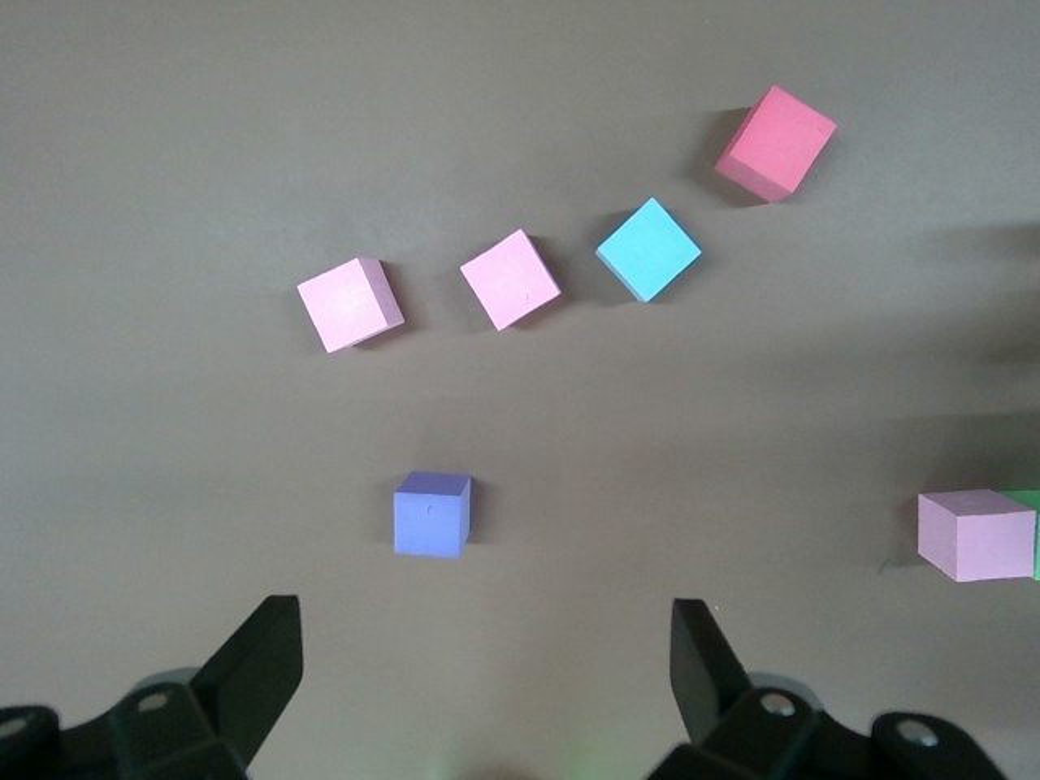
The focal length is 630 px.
Q: Which half, top or bottom, does the pink block at pixel (782, 137) occupy after the frame is given a three-quarter turn anticlockwise?
A: bottom
Q: If the pink block at pixel (782, 137) and the purple cube at pixel (977, 535) were swept rightward together in the camera's view, which of the pink block at pixel (782, 137) or the purple cube at pixel (977, 535) would be at the back, liable to be bumped from behind?
A: the pink block
Q: Reading the photo row by row from the top, which of the purple cube at pixel (977, 535) or the light blue block at pixel (647, 251) would you reach first?
A: the light blue block
Q: If the image is revealed gradually from the bottom up, which of the purple cube at pixel (977, 535) or the light blue block at pixel (647, 251) appears last?
A: the light blue block
